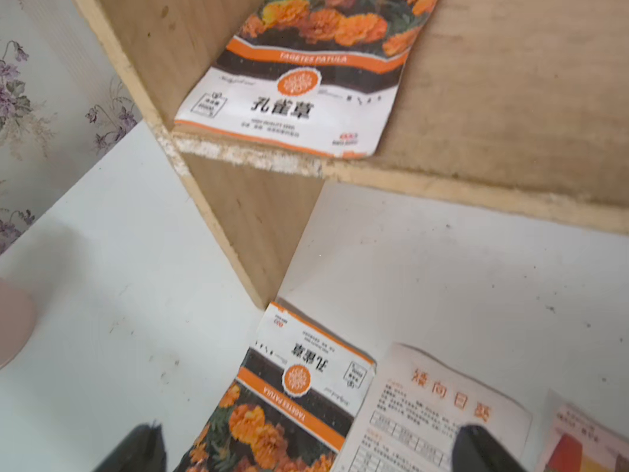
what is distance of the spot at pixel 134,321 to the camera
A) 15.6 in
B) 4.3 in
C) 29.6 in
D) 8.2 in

A

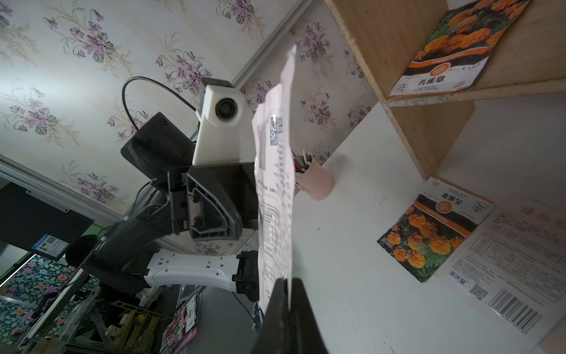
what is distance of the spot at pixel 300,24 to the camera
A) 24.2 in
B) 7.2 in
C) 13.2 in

A

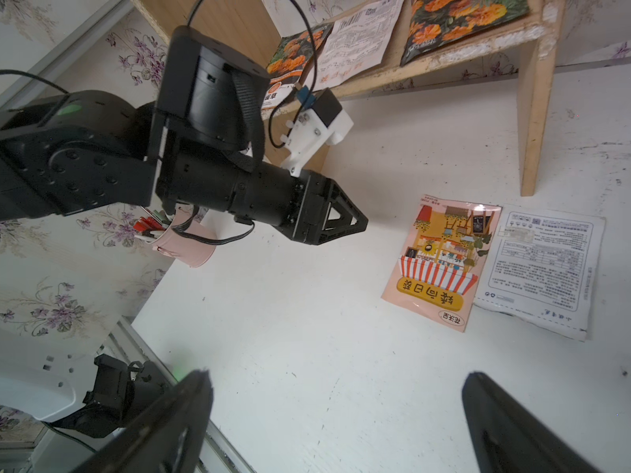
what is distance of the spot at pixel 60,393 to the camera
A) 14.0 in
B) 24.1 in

A

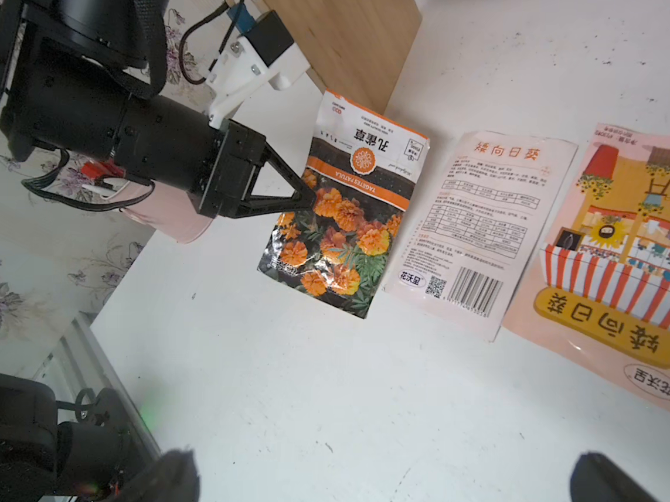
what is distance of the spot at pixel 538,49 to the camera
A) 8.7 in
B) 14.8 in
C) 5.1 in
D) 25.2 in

B

